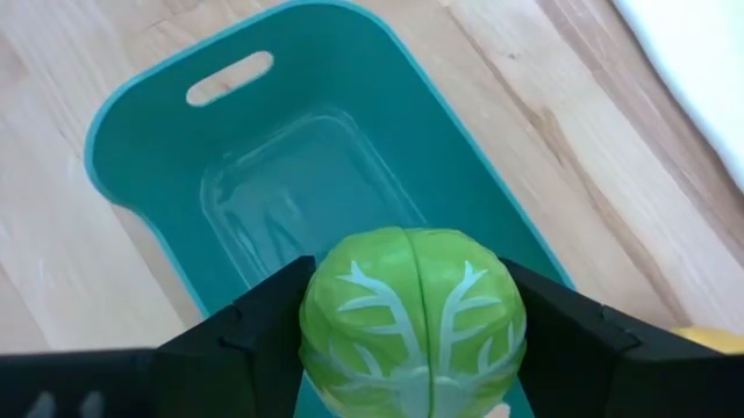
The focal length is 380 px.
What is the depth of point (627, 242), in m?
0.184
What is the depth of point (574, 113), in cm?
19.4
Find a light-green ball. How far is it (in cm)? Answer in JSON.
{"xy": [414, 319], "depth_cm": 7.3}
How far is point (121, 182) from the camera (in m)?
0.118
